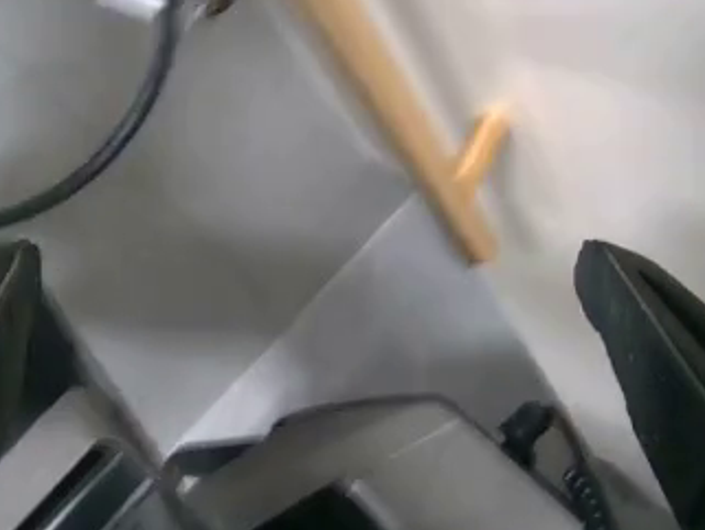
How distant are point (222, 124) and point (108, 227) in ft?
0.526

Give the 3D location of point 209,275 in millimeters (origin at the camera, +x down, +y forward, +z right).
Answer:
(13, 830, -169)

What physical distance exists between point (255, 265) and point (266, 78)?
229 millimetres

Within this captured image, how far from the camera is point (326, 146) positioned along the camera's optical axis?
0.835 meters

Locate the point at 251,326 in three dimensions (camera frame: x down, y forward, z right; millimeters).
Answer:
(79, 907, -131)

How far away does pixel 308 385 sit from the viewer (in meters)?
0.899

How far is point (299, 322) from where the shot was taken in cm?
95.0

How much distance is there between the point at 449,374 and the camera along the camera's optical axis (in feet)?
2.721

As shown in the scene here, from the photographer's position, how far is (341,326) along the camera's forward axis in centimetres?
91.9

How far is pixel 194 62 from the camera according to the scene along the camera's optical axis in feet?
2.263

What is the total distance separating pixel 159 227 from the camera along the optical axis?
75.9cm

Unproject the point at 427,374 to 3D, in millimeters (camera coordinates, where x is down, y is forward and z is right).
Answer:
(126, 840, 82)

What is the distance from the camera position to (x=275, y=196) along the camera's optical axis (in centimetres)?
82.9

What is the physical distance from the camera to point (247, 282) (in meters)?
0.867
